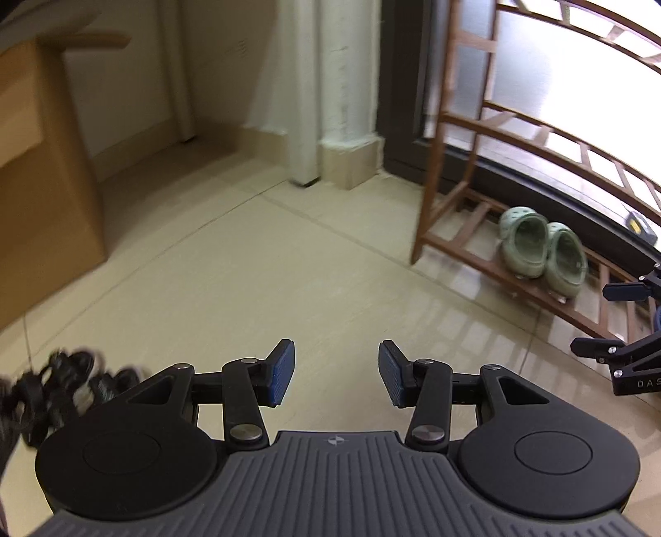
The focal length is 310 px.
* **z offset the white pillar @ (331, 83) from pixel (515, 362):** 184mm
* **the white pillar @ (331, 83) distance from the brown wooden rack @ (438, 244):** 393mm
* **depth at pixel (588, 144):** 369mm
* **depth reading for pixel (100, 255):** 497mm
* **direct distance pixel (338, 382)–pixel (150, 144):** 1039mm
